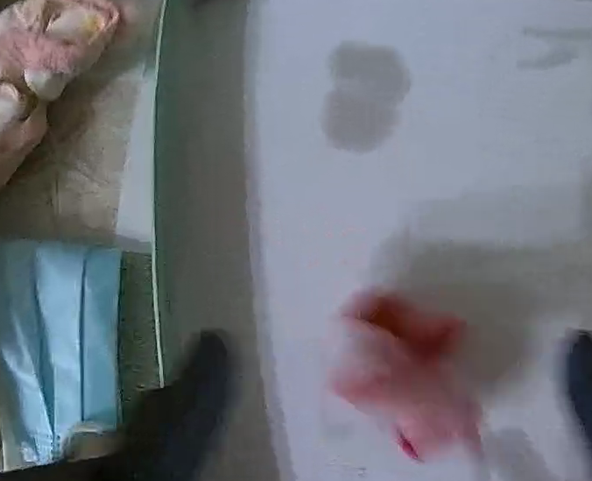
If I drew a straight line from the tray near (164, 157) to the blurred red-pink toy near (405, 368), how long would it be? Report lengths in centimetres. Number only.
10.7

dist the point at (296, 244) to the point at (500, 1)? Report lengths in centimetres. Number only.
13.5

What distance separates the blurred red-pink toy near (405, 368) from the camera? Report lengths in centimetres. Number only.
17.8

